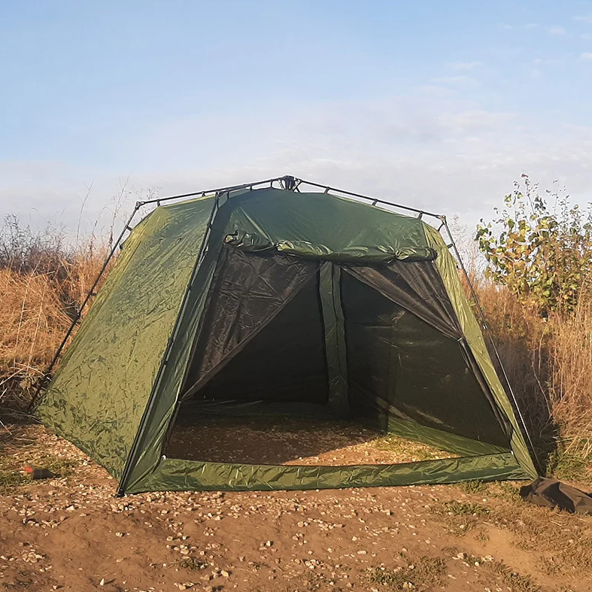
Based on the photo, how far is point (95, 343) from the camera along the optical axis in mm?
4820

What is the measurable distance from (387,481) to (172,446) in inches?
66.4

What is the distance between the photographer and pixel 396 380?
5.46m

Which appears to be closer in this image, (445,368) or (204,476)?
(204,476)

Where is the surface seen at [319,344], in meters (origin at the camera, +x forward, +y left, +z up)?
(5.89, -0.20, -0.43)

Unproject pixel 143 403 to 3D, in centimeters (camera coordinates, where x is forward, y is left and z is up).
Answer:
(388, 88, -62)

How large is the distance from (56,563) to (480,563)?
1.92 m

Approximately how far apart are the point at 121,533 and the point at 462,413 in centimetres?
267

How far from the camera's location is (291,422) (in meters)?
5.91

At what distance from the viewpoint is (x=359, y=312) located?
561cm

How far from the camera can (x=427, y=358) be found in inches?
197

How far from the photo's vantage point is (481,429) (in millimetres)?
4760

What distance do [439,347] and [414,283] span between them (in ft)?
1.94

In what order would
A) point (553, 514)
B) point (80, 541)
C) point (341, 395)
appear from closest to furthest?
point (80, 541) → point (553, 514) → point (341, 395)

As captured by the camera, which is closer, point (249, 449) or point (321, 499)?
point (321, 499)

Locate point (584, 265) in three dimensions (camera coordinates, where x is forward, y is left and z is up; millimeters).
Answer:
(6618, -2834, 303)

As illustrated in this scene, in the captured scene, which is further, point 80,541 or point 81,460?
point 81,460

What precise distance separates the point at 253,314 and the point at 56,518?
173 centimetres

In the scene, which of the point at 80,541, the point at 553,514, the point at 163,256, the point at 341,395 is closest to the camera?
the point at 80,541

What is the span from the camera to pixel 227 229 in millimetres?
4291

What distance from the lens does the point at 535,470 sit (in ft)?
14.2

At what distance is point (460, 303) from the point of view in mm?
4481

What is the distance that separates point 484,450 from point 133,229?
11.1 feet
